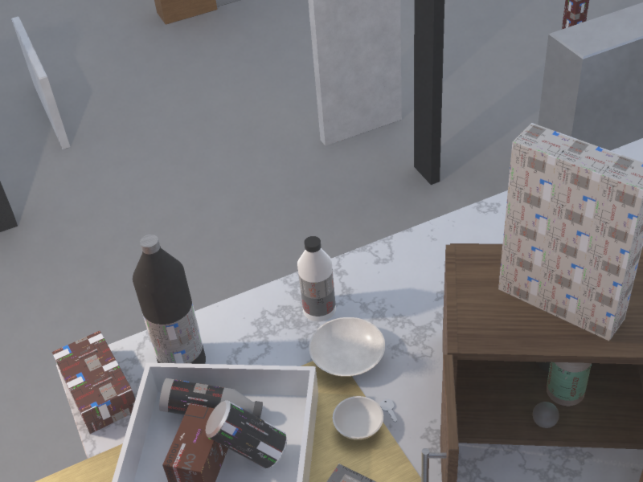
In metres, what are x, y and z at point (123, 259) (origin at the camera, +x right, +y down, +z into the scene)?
(-0.714, 0.068, 3.222)

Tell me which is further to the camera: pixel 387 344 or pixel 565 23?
pixel 565 23

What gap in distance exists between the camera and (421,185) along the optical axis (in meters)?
3.407

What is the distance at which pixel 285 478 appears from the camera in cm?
146.8

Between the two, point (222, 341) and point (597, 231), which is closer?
point (597, 231)

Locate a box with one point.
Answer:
(572, 229)

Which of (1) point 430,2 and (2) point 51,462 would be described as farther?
(1) point 430,2

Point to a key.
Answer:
(388, 408)

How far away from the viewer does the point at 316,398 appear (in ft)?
5.113

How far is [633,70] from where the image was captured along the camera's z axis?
84.74 inches

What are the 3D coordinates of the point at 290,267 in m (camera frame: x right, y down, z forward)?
(-0.109, 0.092, 3.136)

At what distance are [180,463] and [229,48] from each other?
310.3 cm

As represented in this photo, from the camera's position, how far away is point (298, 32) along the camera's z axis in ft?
14.113

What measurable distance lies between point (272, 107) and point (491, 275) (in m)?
2.537

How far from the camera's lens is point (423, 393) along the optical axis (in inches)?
62.15

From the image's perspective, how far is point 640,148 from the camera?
2034mm

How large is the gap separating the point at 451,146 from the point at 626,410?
7.122ft

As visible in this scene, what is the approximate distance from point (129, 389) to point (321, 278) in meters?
0.393

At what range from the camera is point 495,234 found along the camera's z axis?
6.107 ft
